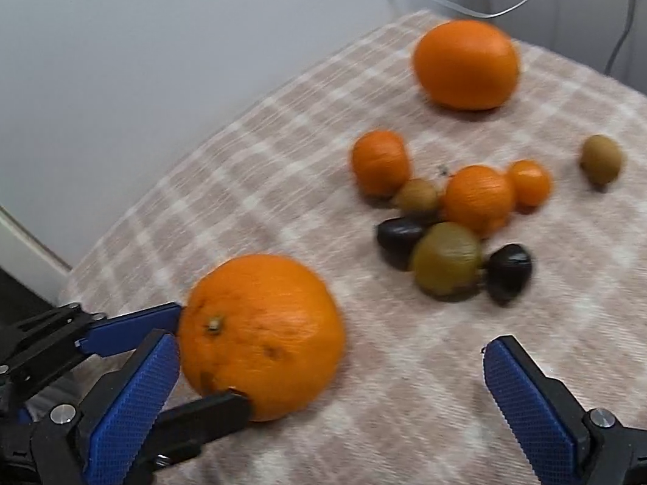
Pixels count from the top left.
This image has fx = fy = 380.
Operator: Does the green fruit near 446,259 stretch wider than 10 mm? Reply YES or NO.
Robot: YES.
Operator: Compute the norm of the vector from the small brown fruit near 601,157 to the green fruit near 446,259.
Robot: Roughly 112 mm.
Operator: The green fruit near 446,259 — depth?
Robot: Roughly 159 mm.
